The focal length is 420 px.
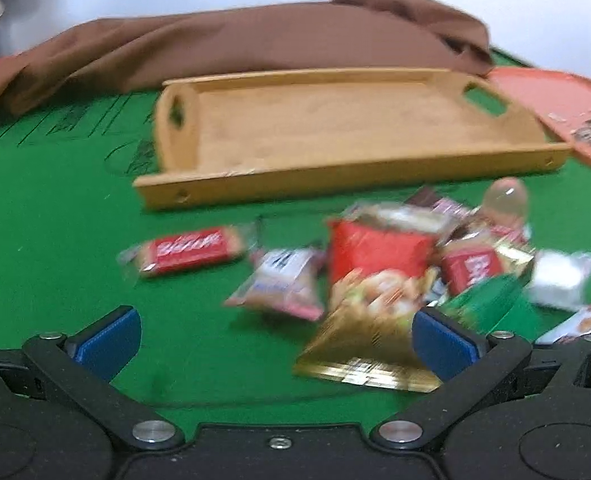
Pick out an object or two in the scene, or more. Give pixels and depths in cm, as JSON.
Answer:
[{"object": "wooden tray", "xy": [338, 128], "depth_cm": 38.0}, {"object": "red Biscoff bar", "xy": [185, 249], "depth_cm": 24.4}]

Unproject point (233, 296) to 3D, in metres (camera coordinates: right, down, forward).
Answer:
(-0.029, 0.027, 0.198)

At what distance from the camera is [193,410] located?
16.9cm

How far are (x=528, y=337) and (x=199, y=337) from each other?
0.16m

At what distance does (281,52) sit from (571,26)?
3.650 ft

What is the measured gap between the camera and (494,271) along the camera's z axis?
209mm

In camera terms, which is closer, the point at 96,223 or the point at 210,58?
the point at 96,223

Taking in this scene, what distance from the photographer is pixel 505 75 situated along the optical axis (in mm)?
594

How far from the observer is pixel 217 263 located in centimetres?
24.7

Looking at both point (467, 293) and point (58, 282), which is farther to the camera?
point (58, 282)

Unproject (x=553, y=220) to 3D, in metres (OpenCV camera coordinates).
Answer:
(0.200, -0.011, 0.282)

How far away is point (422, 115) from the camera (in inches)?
16.37

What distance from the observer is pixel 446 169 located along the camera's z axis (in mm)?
314

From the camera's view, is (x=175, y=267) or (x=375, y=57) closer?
(x=175, y=267)

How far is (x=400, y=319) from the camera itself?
17.3cm

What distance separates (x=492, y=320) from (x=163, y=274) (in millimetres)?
178

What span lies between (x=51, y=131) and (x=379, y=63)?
0.43 metres

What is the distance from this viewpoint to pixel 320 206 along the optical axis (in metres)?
0.29
